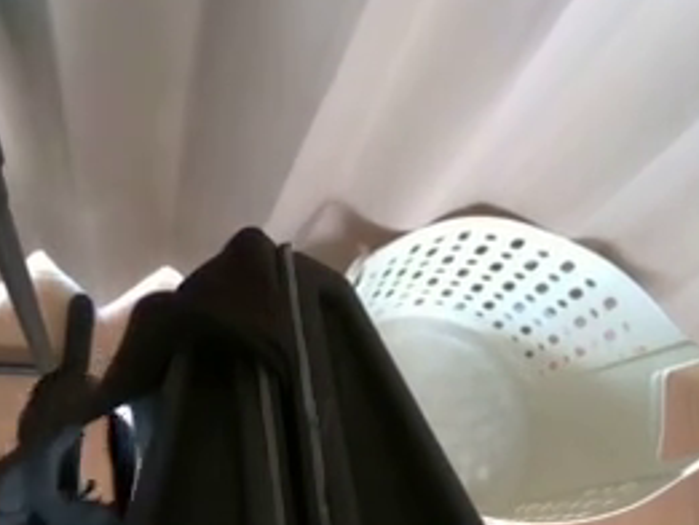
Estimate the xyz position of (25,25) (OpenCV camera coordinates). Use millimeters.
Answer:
(-269, -198, 706)

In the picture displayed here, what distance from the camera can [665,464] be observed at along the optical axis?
1.067m

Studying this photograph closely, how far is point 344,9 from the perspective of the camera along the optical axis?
2.277ft

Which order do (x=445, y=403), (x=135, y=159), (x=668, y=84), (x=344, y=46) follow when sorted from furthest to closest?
(x=445, y=403), (x=135, y=159), (x=668, y=84), (x=344, y=46)

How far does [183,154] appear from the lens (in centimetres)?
103.4

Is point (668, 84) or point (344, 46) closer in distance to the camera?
point (344, 46)

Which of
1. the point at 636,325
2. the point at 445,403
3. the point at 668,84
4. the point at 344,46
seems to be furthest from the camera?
the point at 445,403

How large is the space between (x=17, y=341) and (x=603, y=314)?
830 millimetres

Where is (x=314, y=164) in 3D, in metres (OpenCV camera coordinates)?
(-0.040, -0.102, 0.936)

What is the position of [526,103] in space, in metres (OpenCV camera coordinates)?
(0.156, -0.144, 0.848)

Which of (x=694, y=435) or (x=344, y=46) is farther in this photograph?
(x=694, y=435)

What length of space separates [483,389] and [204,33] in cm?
77.6

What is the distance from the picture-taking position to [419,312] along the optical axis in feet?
4.489

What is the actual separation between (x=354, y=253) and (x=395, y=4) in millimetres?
521

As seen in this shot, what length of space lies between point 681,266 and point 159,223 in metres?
0.670

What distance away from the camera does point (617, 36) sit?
0.774 meters

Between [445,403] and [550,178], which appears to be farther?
[445,403]

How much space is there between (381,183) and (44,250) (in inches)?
21.61

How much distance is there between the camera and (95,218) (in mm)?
1017

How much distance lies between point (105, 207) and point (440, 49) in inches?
17.25

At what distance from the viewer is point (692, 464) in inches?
40.53

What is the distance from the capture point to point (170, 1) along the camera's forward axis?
77.5 cm

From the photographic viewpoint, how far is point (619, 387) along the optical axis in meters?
1.196
